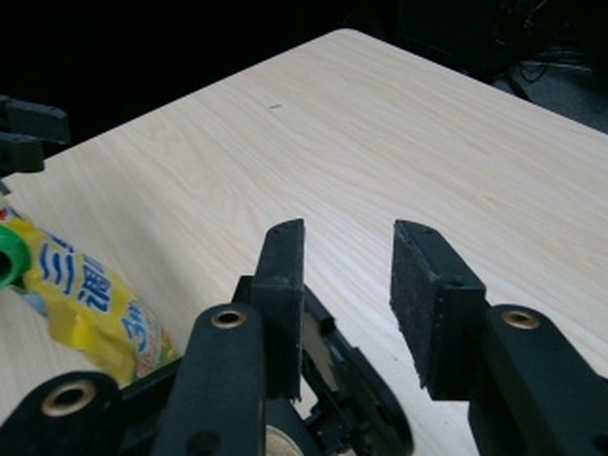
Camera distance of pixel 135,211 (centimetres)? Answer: Depth: 41.2 centimetres.
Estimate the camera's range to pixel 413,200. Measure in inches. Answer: Maybe 15.3 inches.
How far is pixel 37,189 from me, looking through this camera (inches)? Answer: I'd say 17.7 inches.
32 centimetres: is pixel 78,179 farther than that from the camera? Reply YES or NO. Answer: YES.
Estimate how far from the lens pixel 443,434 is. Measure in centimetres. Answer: The camera is 25.5 centimetres from pixel 443,434.
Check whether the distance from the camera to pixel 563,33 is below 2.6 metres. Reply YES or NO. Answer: YES.
